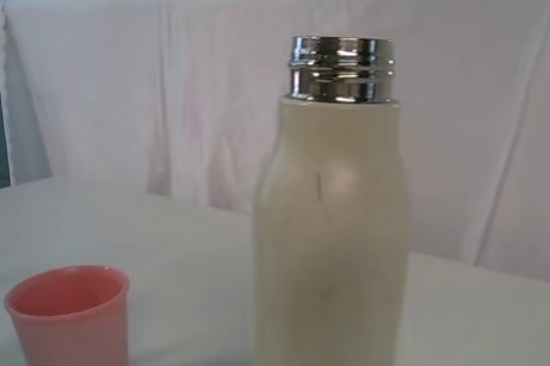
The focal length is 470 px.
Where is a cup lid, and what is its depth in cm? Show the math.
Pixel: (341, 69)
Edge pixels: (290, 67), (392, 72)
Apparent span = sqrt((392 - 290)^2 + (72 - 67)^2) = 102 px
Physical span: about 3.7 cm
Distance from the camera = focal length * physical span / apparent span = 470 * 3.7 / 102 = 17.0 cm
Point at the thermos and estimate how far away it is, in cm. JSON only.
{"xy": [332, 264], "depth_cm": 17.2}
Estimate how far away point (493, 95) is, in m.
0.521
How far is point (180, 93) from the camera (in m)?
0.729
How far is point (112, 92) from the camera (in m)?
0.797
